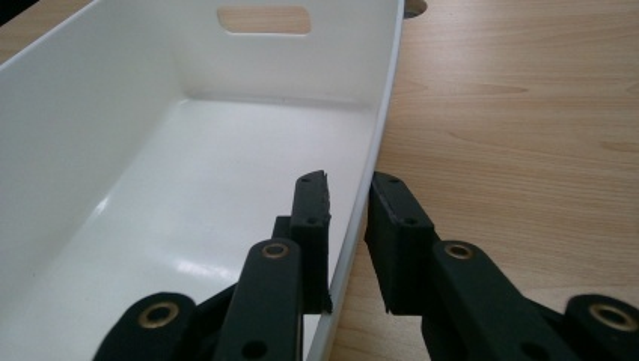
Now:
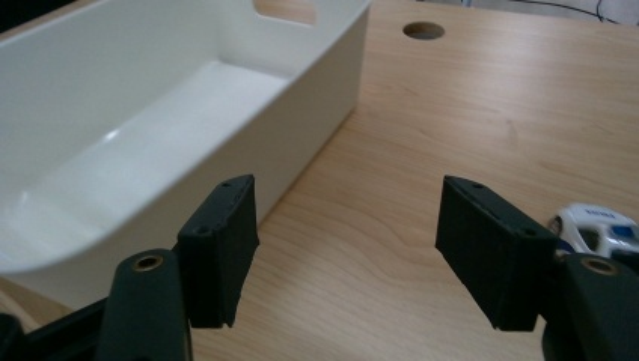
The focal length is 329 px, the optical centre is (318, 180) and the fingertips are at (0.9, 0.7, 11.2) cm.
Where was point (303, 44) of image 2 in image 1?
[298, 59]
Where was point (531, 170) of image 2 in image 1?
[596, 157]
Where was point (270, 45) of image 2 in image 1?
[251, 68]
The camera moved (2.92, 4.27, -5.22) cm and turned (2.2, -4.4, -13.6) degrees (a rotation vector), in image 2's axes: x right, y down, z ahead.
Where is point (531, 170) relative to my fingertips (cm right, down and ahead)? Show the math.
Same point in image 1: (596, 157)
Lens distortion: small
With the camera's turn undone = (596, 157) rotated by (-2.2, 4.4, 13.6) degrees = (639, 242)
Shift in x = 639 - 531 = 108 px
Pixels from centre = 639 - 318 = 321 px
Depth = (focal length * move right - pixels from centre * move ahead) / shift = (329 * 2.92 - 321 * (-5.22)) / 108 = (960.68 - (-1675.62)) / 108 = 2636.3 / 108 = 24.4 cm
Right of the camera = (x - centre x) * depth / focal length = (531 - 318) * 24.4 / 329 = 15.8 cm
Down from the camera = (y - centre y) * depth / focal length = (170 - 180) * 24.4 / 329 = -0.7 cm
Offset = (right, down, depth) - fingertips = (15.8, -0.7, 24.4) - (0.9, 0.7, 11.2) = (14.9, -1.4, 13.2) cm
Would the fingertips close on that exact spot? no
